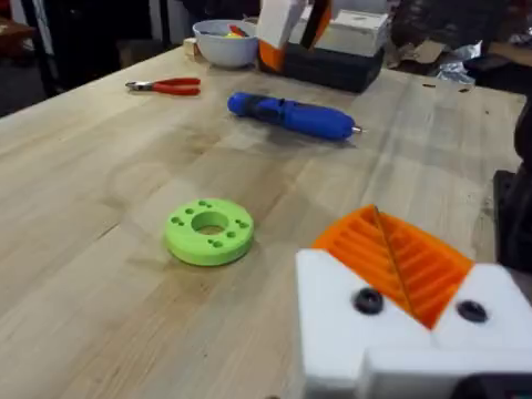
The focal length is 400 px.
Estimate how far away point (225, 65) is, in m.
0.850
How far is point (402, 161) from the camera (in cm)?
58.6
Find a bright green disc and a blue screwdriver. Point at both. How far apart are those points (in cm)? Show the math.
Bright green disc: at (210, 223), depth ≈ 42.9 cm
Blue screwdriver: at (323, 122), depth ≈ 59.5 cm
Gap in the image plane ≈ 19.8 cm
Depth gap = 59.5 − 42.9 = 16.6 cm
Total distance = √(gap in the image plane² + depth gap²) = √(19.8² + 16.6²) = 25.8 cm
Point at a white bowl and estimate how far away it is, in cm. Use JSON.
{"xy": [229, 53], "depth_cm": 81.6}
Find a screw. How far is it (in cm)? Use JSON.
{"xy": [372, 305], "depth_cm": 10.6}
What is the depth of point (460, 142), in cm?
64.7
